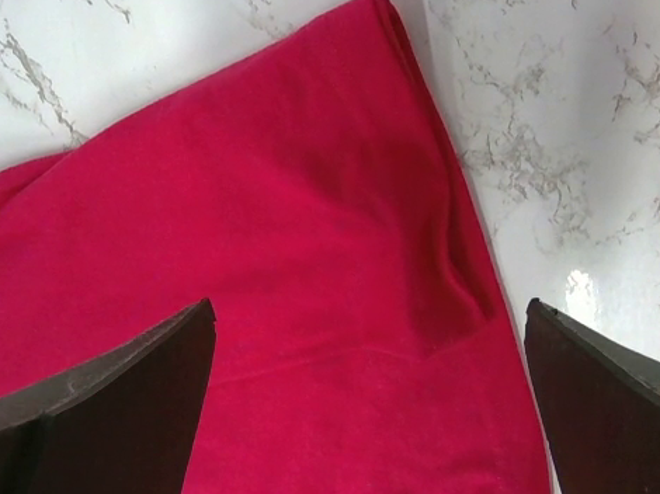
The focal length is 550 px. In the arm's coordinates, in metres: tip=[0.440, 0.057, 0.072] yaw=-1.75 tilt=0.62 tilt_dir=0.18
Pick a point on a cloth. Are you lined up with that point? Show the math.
Cloth: pixel (288, 190)
Spot straight below the gripper: (403, 261)
Offset right in the picture ≈ -0.044 m
Offset up in the picture ≈ 0.024 m
Picture right, in the arm's axes = (cos(yaw), sin(yaw)) = (cos(-1.75), sin(-1.75)) = (-0.178, -0.984)
Picture up, in the arm's axes = (-sin(yaw), cos(yaw)) = (0.984, -0.178)
Move = offset right × picture right + offset up × picture up = -0.044 × (-0.178, -0.984) + 0.024 × (0.984, -0.178) = (0.031, 0.039) m
New position = tip + move = (0.440, 0.057) + (0.031, 0.039) = (0.471, 0.096) m
Length of the move = √(0.031² + 0.039²) = 0.050 m
Lined up (within 0.02 m)? 0.050 ≥ 0.02, so no
